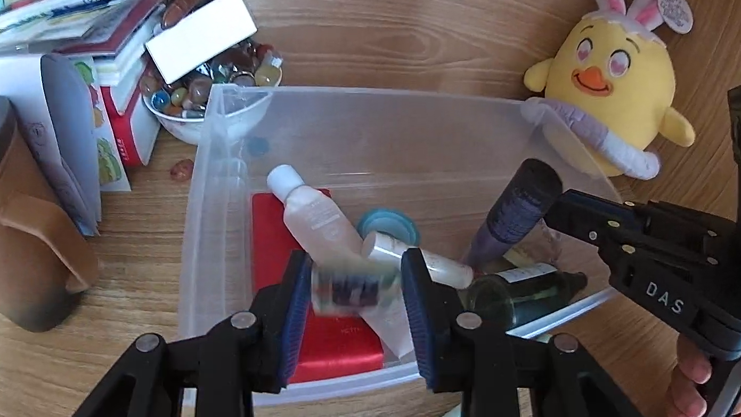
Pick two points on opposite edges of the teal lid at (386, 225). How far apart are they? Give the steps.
True size ≈ 3.7 cm
Edge pixels: (358, 220), (418, 231)
Apparent size = √((418 − 358)² + (231 − 220)²) = 61 px
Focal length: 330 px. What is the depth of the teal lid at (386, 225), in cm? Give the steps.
Distance = focal length × true size / apparent size = 330 × 3.7 / 61 = 20.0 cm
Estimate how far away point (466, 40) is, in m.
0.31
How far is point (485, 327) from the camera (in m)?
0.07
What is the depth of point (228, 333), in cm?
6.9
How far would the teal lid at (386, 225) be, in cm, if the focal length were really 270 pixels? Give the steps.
Distance = focal length × true size / apparent size = 270 × 3.7 / 61 = 16.4 cm
